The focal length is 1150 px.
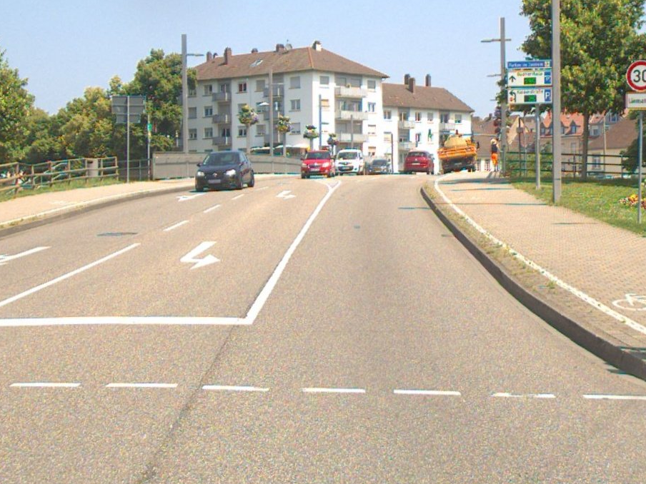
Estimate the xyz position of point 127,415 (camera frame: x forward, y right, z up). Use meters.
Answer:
(7.76, -1.29, -1.09)

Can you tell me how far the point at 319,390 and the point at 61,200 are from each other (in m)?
28.9

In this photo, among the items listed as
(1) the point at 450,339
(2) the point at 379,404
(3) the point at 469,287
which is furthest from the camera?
(3) the point at 469,287

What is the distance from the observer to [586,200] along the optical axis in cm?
3047

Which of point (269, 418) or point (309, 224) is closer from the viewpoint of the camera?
point (269, 418)

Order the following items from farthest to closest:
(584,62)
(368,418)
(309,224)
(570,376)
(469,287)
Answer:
1. (584,62)
2. (309,224)
3. (469,287)
4. (570,376)
5. (368,418)

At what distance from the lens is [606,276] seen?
49.7 ft

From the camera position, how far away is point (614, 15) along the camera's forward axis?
137ft

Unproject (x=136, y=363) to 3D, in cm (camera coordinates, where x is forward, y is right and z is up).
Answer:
(969, -154, -95)

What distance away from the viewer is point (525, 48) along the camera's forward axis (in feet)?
142

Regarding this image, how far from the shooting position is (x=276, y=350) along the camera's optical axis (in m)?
10.3

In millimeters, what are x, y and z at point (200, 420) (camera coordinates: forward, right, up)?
(7601, -794, -1107)

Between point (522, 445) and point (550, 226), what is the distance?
676 inches

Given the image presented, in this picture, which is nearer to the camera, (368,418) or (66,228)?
(368,418)

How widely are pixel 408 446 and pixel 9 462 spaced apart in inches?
90.7

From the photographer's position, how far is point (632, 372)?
378 inches

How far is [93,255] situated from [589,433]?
1446 centimetres

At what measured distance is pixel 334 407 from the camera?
803 centimetres

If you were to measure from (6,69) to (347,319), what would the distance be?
100 ft

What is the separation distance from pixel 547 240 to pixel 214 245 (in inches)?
240

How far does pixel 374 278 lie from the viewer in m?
16.3

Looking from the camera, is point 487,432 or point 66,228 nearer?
point 487,432

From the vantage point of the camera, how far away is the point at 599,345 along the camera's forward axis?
34.9ft
